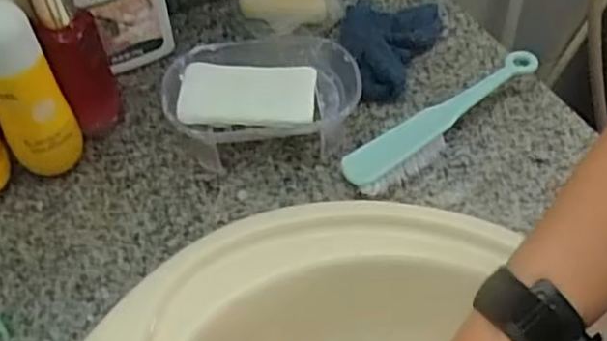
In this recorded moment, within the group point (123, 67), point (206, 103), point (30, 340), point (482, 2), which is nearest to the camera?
point (30, 340)

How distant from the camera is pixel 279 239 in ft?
1.700

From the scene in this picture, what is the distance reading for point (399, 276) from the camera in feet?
1.702

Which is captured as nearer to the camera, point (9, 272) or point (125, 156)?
point (9, 272)

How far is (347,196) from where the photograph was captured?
55.5cm

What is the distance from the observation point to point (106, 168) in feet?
1.888

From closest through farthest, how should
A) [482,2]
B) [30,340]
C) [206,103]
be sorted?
[30,340]
[206,103]
[482,2]

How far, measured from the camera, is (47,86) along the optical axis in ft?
1.687

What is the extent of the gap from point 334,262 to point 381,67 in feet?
0.615

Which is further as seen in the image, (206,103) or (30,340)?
(206,103)

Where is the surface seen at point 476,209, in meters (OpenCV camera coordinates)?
(0.135, 0.030, 0.536)

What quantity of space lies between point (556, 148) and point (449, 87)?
0.110 metres

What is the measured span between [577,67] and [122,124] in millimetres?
794

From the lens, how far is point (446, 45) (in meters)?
0.650

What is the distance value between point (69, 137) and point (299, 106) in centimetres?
17.5

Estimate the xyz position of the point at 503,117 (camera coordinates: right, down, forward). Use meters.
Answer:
(0.174, -0.046, 0.594)

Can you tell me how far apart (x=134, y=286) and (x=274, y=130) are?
149mm

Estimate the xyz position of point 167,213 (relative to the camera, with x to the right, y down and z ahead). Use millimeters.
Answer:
(-102, 33, 547)

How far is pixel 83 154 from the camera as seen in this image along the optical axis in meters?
0.583

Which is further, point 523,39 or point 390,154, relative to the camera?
point 523,39

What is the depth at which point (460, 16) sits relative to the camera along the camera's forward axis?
0.670 meters

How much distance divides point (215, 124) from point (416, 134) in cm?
15.9

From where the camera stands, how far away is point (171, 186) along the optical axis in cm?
56.3
